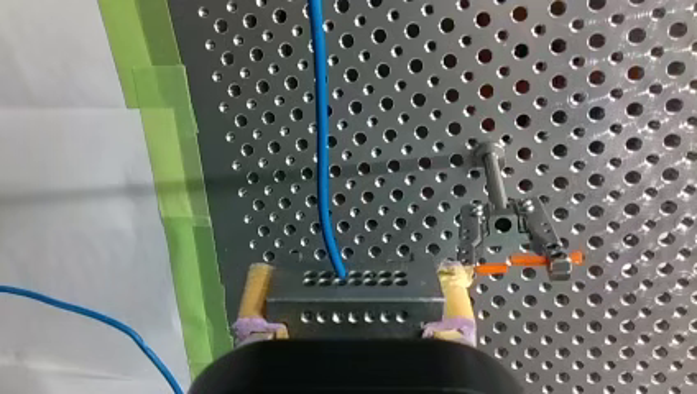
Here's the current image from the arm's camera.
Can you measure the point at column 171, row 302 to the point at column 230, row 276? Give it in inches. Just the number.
2.4
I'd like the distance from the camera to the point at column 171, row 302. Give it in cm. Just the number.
40.0
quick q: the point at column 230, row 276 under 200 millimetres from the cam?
nope
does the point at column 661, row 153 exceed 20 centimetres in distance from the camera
yep
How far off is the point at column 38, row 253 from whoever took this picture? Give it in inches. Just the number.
16.5
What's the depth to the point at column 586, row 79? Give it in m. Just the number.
0.283
